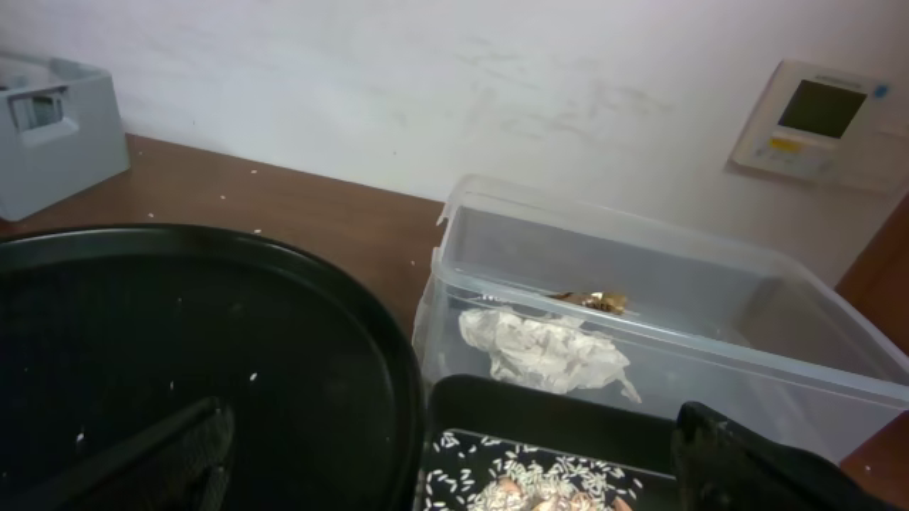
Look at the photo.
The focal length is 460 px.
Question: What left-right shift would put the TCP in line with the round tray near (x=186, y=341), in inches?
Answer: left 7.2 inches

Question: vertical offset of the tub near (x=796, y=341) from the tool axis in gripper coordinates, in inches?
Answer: down 6.6 inches

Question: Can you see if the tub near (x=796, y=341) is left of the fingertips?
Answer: nope

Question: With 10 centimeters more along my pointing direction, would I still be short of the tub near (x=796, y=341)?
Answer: yep

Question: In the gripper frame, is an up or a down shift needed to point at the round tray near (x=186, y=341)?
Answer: down

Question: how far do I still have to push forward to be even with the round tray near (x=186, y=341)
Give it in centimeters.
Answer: 19.0 centimeters

